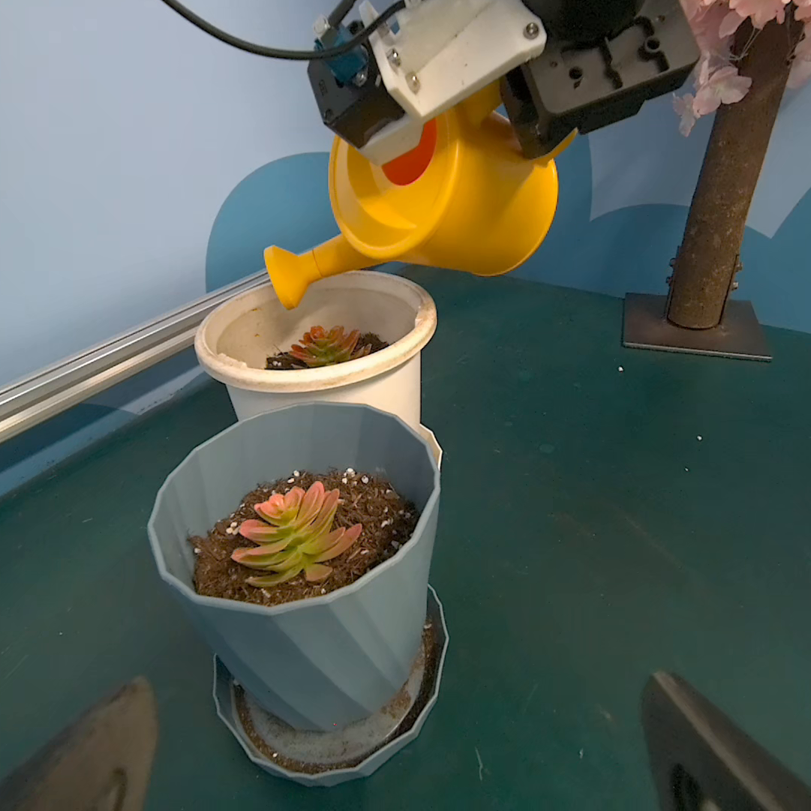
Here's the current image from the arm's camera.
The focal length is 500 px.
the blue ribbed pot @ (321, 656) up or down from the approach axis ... down
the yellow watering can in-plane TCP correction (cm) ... 3 to the right, then 5 up
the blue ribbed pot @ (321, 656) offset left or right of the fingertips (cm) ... 3 to the left
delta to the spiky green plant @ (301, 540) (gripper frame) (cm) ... 5 to the left, then 8 down, then 13 forward
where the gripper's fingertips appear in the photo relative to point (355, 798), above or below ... above
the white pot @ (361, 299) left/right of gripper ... left
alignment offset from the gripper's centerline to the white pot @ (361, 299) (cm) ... 3 to the left, then 3 down
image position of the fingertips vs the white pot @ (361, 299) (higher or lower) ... lower
